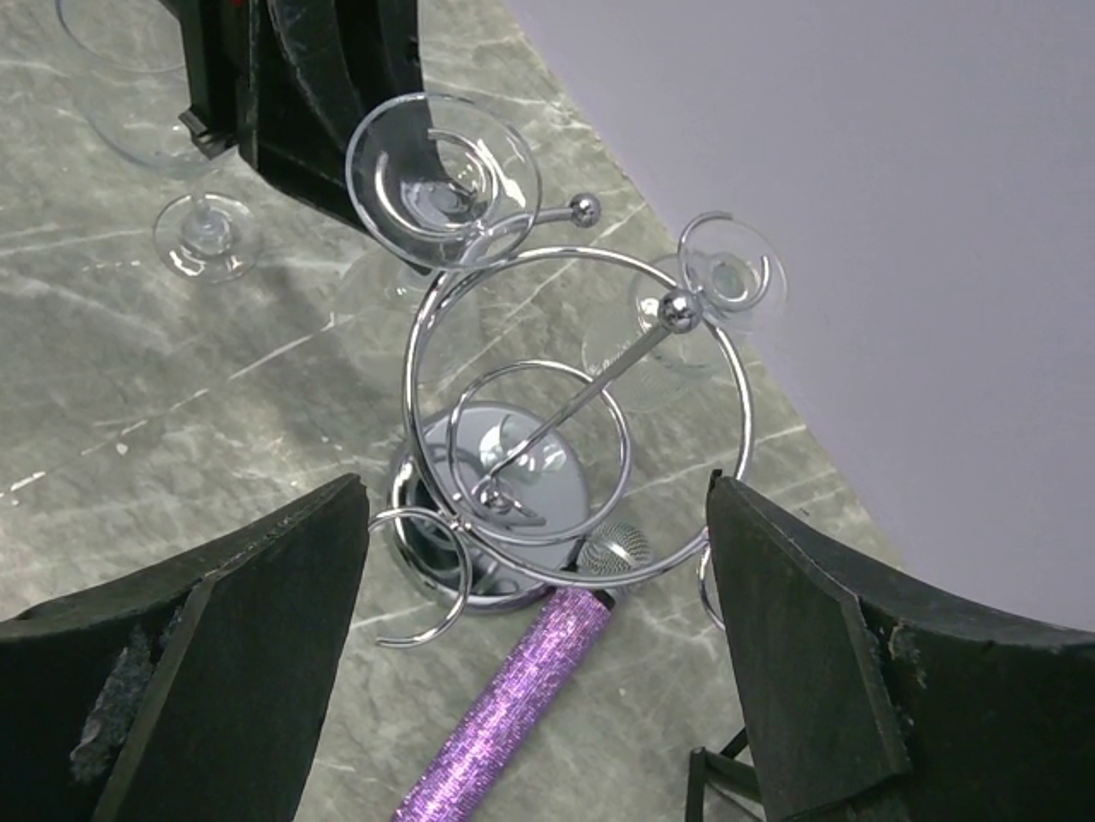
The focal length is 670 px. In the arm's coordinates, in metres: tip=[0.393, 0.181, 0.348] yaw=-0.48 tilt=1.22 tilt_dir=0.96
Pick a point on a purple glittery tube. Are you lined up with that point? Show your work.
Purple glittery tube: pixel (476, 752)
Going straight down, the gripper lands at: (397, 584)
Offset right in the image ≈ 0.052 m
Offset up in the image ≈ -0.099 m
Image right, in the arm's axes = (cos(yaw), sin(yaw)) = (cos(-0.48), sin(-0.48)) = (0.887, -0.462)
Image up, in the arm's axes = (-sin(yaw), cos(yaw)) = (0.462, 0.887)
Move = offset right × image right + offset up × image up = 0.052 × (0.887, -0.462) + (-0.099) × (0.462, 0.887) = (0.000, -0.112) m
New position = tip + move = (0.393, 0.181) + (0.000, -0.112) = (0.393, 0.069) m
Length of the move = √(0.000² + (-0.112)²) = 0.112 m
Lined up (within 0.02 m)? 0.112 ≥ 0.02, so no
